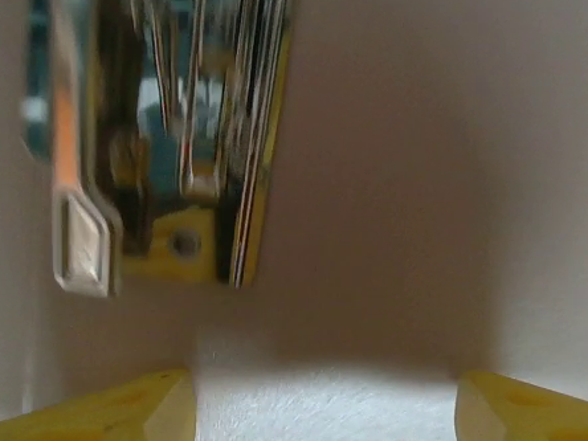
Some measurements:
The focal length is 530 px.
> How far is the spot at pixel (480, 158) from me, looking through this camera?
Roughly 8.9 centimeters.
> What's the z-distance of the spot at pixel (441, 322) from the camera?
Roughly 9.8 centimeters.
> The spot at pixel (49, 223) to the spot at pixel (441, 322), how far?
Roughly 7.3 centimeters.
> How far into the scene is the spot at pixel (170, 74), counting from the camera?
Roughly 8.2 centimeters.
> Work out how far the spot at pixel (216, 236) is from the camera's viewpoint.
Roughly 9.2 centimeters.
> What's the depth of the spot at pixel (49, 223) in this frame?
Roughly 9.2 centimeters.
> Range to the spot at pixel (439, 47)?
Roughly 8.3 centimeters.
